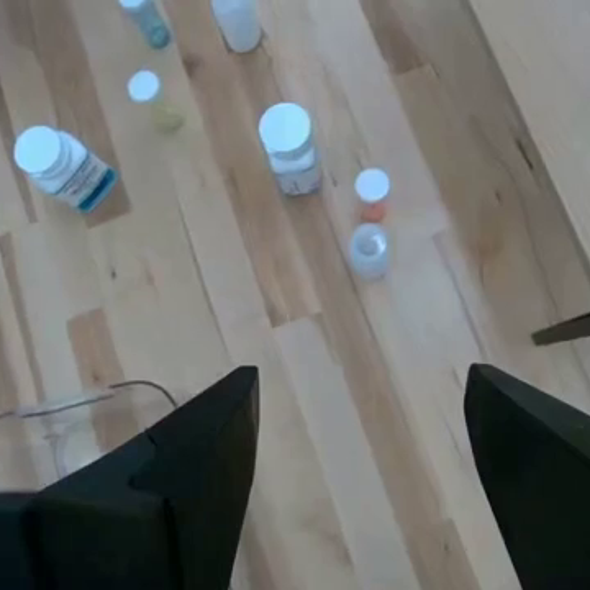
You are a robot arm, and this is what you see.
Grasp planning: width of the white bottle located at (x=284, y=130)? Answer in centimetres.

3.5

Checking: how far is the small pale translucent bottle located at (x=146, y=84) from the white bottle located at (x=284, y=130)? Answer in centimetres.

13.4

